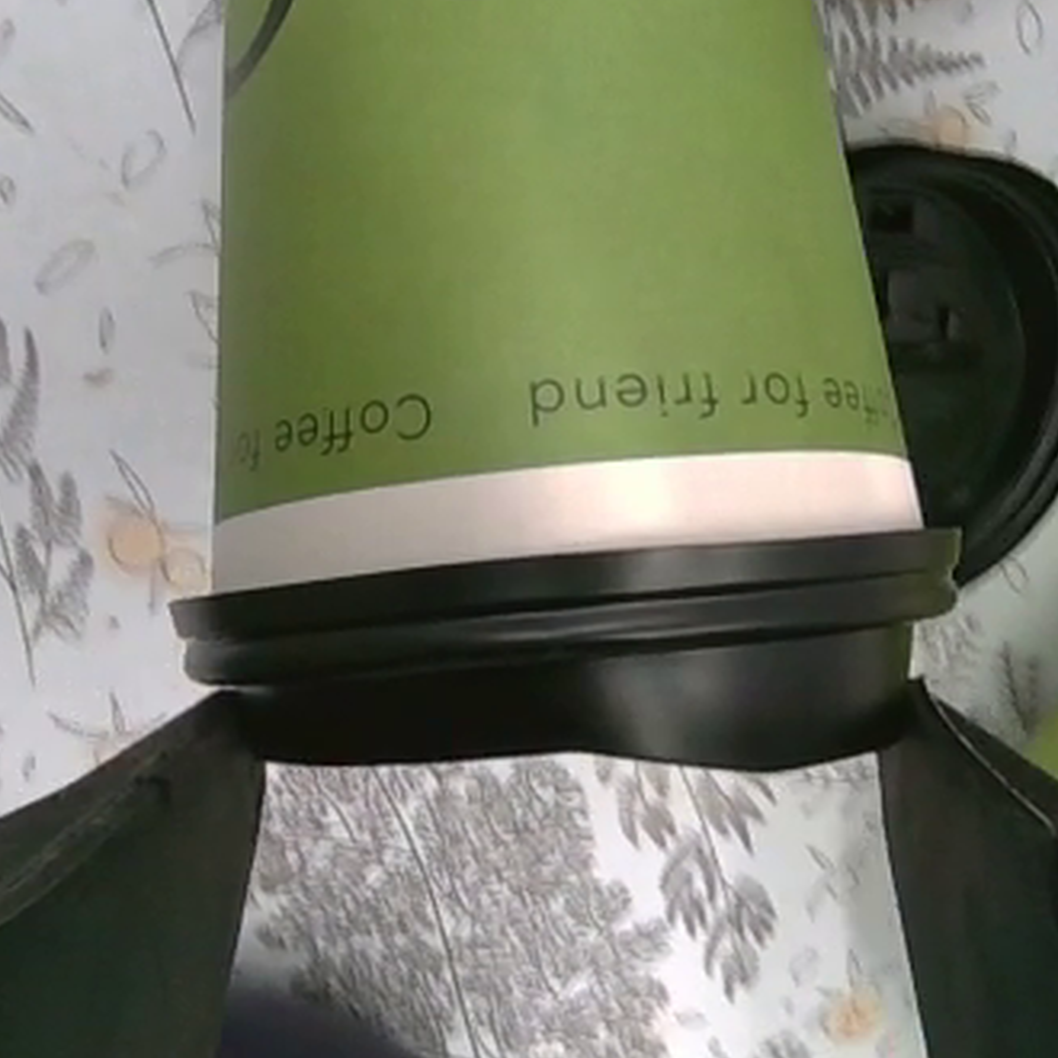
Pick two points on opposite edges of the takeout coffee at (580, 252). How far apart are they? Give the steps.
Actual size ≈ 6.6 cm
Opposite edges: (225, 247), (859, 256)
Apparent size = √((859 − 225)² + (256 − 247)²) = 634 px
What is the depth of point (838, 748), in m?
0.118
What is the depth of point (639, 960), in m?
0.309
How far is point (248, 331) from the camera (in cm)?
12.6
